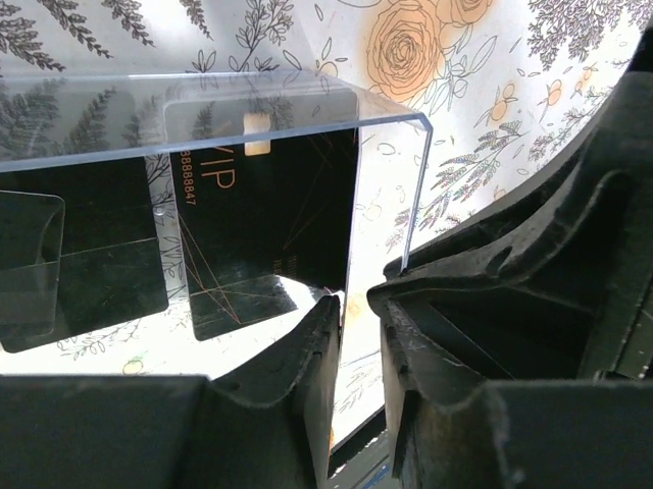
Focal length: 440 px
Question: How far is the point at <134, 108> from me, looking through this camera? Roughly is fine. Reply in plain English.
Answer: Roughly 11 cm from the viewpoint.

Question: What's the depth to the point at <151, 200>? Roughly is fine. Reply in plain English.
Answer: 16 cm.

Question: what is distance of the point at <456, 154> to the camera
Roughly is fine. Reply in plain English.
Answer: About 23 cm.

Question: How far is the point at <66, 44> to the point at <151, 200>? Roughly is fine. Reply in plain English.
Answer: Straight line: 5 cm.

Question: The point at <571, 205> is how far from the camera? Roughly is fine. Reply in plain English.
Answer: Depth: 6 cm.

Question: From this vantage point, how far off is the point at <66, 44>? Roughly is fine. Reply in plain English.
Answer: The depth is 13 cm.

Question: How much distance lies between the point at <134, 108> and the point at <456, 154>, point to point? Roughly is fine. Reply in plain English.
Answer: Estimated: 17 cm.

